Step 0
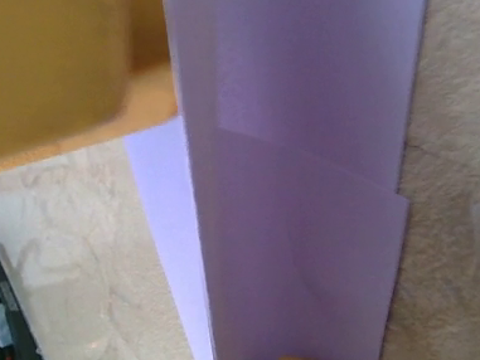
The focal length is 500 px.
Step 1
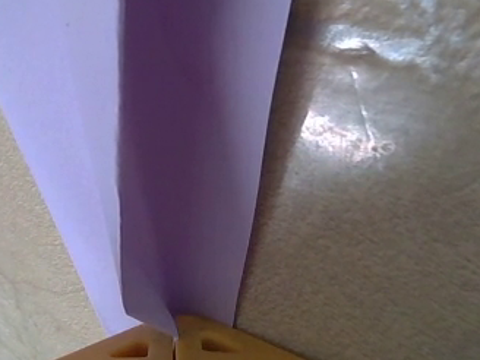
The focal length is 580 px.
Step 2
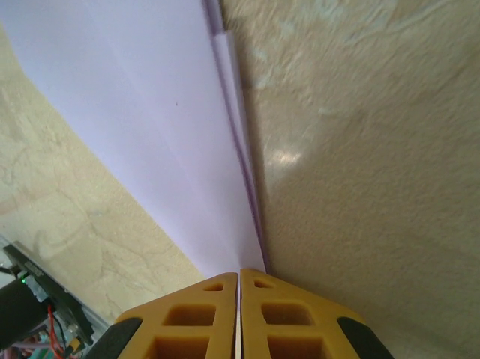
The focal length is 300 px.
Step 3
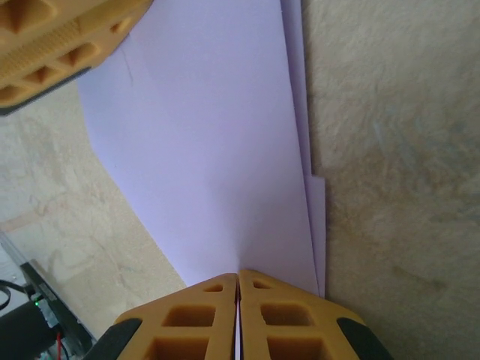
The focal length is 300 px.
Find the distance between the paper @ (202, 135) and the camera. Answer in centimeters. 8.1 cm
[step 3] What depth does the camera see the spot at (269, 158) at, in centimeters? 6.9 cm
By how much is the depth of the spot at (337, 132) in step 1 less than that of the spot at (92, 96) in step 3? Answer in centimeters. 5.2 cm
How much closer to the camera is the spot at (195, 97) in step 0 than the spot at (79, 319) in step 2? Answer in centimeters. 25.5 cm
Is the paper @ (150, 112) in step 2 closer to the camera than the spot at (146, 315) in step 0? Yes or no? Yes
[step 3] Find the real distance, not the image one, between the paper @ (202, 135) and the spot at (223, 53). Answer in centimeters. 2.3 cm
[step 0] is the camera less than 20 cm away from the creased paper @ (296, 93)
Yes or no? Yes
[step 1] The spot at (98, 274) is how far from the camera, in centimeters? 10.7 cm
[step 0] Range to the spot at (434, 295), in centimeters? 6.8 cm
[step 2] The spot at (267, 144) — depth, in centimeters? 6.9 cm
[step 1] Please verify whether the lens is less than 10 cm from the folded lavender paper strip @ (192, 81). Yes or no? Yes
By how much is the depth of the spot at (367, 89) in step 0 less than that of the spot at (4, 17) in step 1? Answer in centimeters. 2.6 cm
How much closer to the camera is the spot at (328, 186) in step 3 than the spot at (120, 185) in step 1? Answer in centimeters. 2.7 cm
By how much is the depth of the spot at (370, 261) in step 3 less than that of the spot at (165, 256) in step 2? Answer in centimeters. 6.7 cm
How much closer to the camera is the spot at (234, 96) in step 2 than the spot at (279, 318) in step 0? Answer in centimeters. 2.2 cm
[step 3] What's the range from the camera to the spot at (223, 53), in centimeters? 6.7 cm
